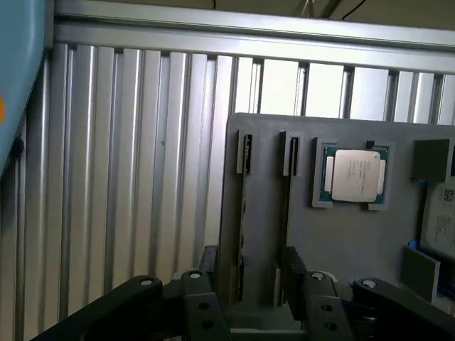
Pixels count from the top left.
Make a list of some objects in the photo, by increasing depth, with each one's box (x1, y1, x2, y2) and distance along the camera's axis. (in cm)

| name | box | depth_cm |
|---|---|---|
| silver CPU processor | [324, 149, 386, 202] | 22.7 |
| gray plastic tray | [218, 114, 455, 307] | 24.5 |

